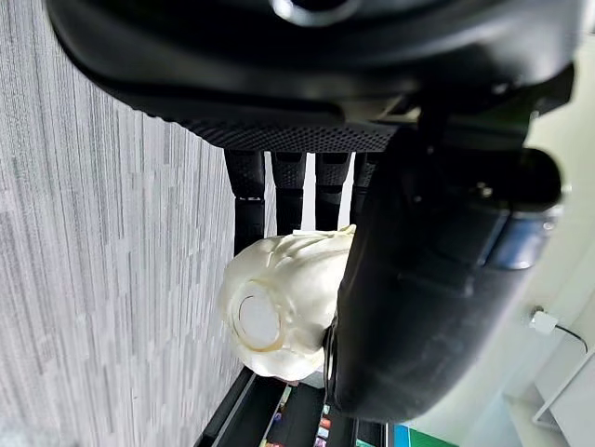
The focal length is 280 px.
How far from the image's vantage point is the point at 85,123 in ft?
2.079

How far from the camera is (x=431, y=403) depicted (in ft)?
0.213

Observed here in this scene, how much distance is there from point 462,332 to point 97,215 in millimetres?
906

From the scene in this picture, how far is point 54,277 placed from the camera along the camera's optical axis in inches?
26.67

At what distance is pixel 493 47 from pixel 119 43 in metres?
0.057

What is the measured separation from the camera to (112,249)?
0.816 metres

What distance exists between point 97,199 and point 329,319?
0.838 metres

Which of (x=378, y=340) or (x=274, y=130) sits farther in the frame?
(x=274, y=130)

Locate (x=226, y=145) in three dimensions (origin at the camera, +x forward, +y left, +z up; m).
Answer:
(0.100, 0.031, 0.031)

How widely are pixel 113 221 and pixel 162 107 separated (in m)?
0.902

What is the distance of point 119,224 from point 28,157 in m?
0.285

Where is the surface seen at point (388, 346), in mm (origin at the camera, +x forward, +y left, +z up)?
(58, -16, -23)

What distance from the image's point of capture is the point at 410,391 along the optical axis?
0.063 meters

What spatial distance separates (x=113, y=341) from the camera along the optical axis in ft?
3.117

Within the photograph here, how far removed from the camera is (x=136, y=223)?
2.854 ft

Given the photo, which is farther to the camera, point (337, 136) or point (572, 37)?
point (337, 136)

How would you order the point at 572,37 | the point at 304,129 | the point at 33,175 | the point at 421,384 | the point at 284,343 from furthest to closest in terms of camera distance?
the point at 33,175
the point at 284,343
the point at 304,129
the point at 421,384
the point at 572,37

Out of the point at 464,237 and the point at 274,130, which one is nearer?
the point at 464,237

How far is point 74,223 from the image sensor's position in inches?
26.94

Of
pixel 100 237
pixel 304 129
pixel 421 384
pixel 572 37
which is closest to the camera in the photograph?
pixel 572 37

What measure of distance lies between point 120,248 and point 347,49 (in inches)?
39.12

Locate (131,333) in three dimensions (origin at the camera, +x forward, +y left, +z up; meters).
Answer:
(1.030, 0.663, -0.363)

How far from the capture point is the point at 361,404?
0.070 metres
